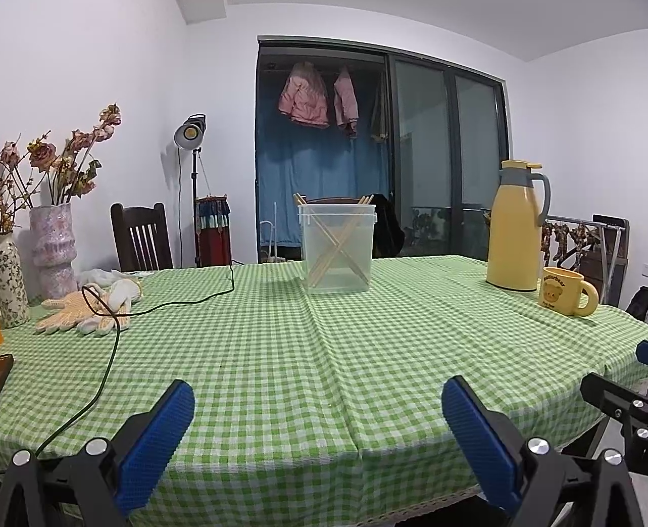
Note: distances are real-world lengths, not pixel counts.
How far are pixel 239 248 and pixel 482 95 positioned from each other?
103.69 inches

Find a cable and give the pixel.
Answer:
(114, 349)

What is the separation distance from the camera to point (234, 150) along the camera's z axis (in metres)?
2.019

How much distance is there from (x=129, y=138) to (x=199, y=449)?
148.1cm

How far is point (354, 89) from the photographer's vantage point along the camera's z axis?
2.919m

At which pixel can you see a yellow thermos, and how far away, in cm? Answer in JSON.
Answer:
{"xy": [519, 227], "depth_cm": 61.2}

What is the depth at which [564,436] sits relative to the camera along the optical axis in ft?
0.811

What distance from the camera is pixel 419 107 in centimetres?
235.9

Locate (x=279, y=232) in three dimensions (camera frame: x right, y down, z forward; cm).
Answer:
(-49.8, -35.0, 347.0)

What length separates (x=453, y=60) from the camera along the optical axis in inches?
87.05

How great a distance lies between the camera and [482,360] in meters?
0.323

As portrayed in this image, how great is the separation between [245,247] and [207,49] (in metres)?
1.600

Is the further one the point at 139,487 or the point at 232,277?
the point at 232,277

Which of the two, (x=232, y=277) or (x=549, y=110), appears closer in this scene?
(x=232, y=277)

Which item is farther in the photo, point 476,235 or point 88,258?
point 476,235

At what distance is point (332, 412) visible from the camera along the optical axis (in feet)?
0.799

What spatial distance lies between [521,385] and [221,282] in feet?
2.108

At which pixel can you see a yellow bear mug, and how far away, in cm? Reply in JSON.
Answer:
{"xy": [567, 291], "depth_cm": 44.8}

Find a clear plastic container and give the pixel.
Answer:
(336, 250)

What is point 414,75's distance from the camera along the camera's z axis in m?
2.285

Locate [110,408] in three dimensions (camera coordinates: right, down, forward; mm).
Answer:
(-203, 132, 219)
